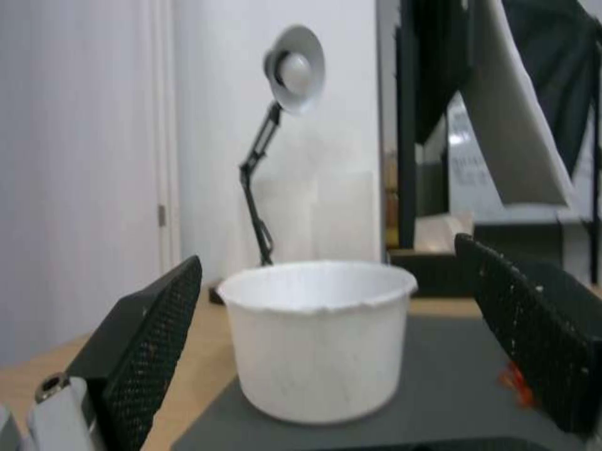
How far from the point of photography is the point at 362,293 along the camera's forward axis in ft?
1.52

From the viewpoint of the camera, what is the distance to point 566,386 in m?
0.07

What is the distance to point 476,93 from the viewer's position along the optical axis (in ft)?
3.41

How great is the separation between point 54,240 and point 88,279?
9.9cm

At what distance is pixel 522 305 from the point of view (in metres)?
0.08

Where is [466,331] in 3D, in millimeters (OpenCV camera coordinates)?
(269, 130, 492)

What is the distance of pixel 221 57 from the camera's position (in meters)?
0.93

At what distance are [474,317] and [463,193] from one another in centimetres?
200.7

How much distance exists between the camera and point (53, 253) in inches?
26.76

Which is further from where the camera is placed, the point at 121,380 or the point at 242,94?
the point at 242,94

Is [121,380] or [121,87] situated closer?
[121,380]

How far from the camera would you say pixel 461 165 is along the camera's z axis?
7.512ft

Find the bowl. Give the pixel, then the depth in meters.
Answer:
(316, 337), 0.302 meters

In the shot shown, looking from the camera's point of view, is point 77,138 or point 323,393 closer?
point 323,393

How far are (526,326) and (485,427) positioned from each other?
0.27 meters

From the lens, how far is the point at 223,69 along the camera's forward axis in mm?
930

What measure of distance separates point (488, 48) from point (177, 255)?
1.06 meters

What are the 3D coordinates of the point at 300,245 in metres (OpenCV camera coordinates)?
(-0.001, 0.047, 0.925)
